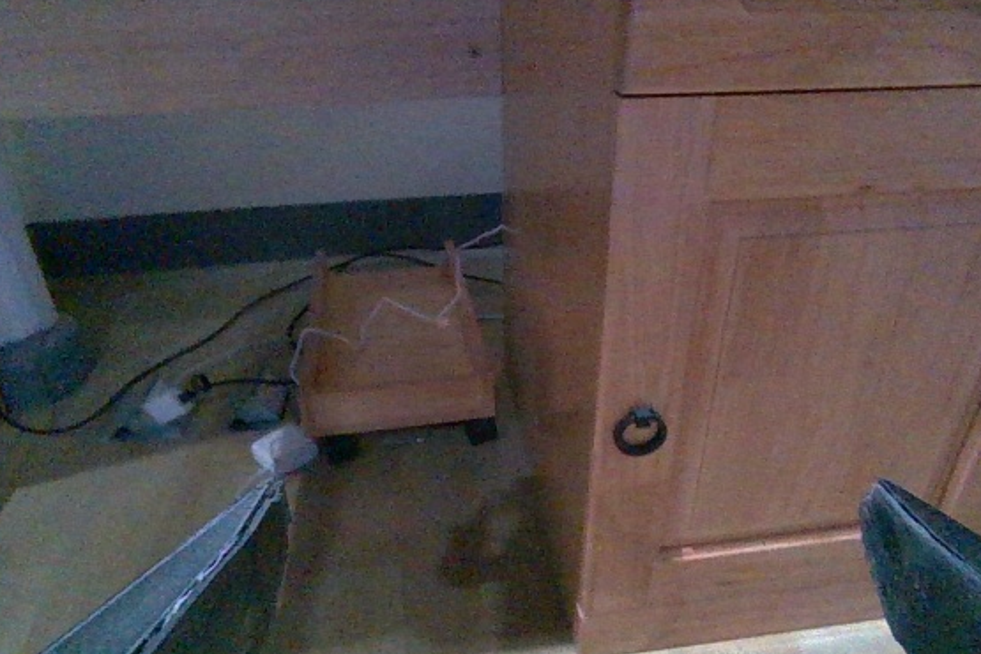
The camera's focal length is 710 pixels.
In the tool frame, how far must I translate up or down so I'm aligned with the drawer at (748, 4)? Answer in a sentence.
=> The up/down offset of the drawer at (748, 4) from the tool axis, in the gripper frame, is 4.2 cm up.
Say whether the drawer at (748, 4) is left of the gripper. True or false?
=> False.
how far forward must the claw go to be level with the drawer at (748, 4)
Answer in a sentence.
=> The remaining forward travel before the fingers are even with the drawer at (748, 4) is 34.0 cm.
